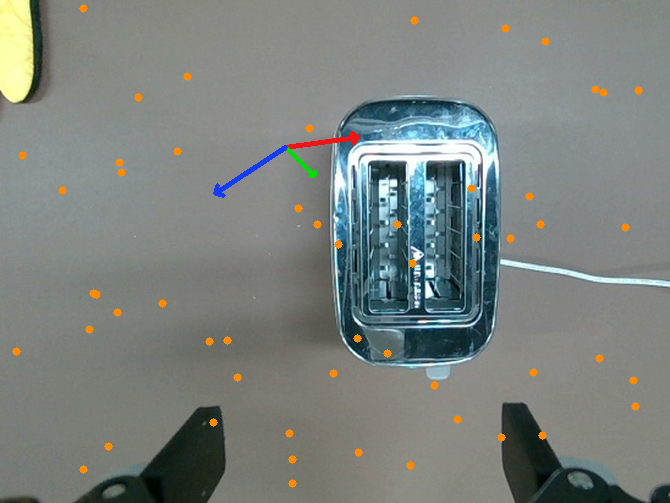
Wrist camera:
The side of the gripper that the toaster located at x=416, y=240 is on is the right.
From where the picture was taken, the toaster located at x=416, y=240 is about 431mm away.
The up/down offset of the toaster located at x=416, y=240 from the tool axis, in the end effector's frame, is 29mm up.
